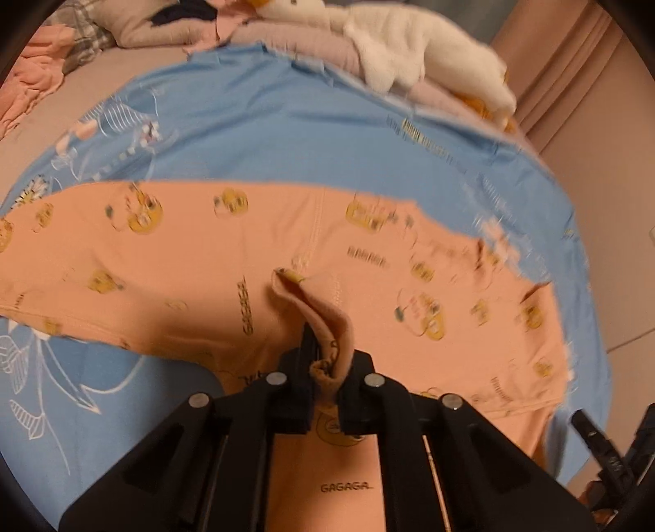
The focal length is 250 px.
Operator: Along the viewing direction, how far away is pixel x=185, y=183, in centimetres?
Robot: 16.6 cm.
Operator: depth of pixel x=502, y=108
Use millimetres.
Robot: 452 mm.
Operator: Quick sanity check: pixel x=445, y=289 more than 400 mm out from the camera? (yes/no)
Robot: No.
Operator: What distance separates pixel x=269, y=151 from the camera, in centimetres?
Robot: 21.4 cm.
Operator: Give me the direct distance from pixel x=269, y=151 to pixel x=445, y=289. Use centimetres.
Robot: 20.3 cm.
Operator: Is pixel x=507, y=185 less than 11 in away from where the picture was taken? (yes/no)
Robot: No.
